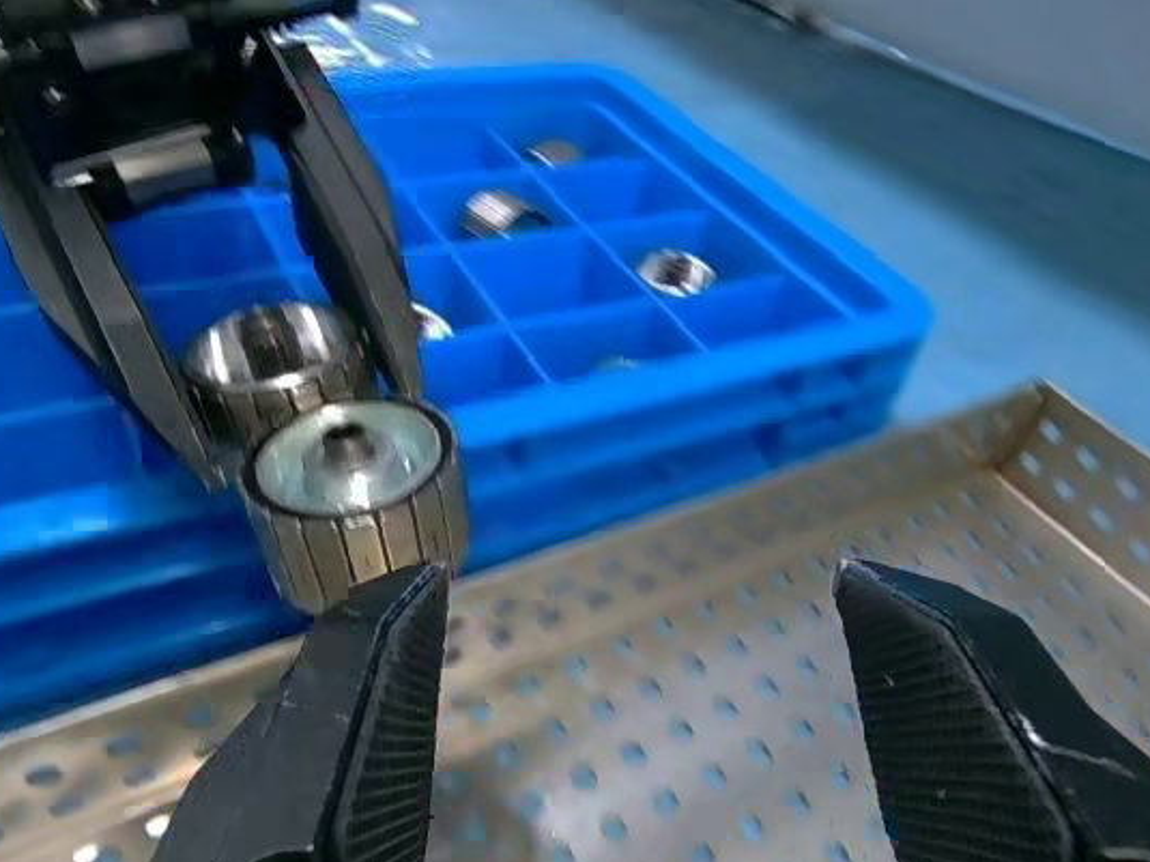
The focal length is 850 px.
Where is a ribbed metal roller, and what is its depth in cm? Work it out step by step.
Location: (355, 486)
Endpoints: (256, 533), (456, 460)
Apparent size = √((456 − 256)² + (533 − 460)²) = 213 px
True size ≈ 3.4 cm
Depth = focal length × true size ÷ apparent size = 850 × 3.4 ÷ 213 = 13.6 cm
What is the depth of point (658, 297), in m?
0.284
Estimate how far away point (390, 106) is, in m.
0.352
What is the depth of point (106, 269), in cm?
14.6
